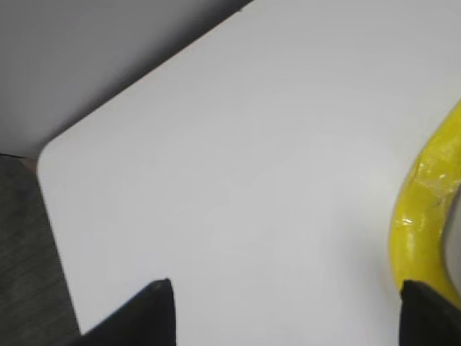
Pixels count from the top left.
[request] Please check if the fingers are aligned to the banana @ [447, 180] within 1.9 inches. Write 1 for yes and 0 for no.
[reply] 0
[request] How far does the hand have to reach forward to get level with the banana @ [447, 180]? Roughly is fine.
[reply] Projected onto the approach axis, the distance from the fingertips to the banana @ [447, 180] comes to 6 inches.
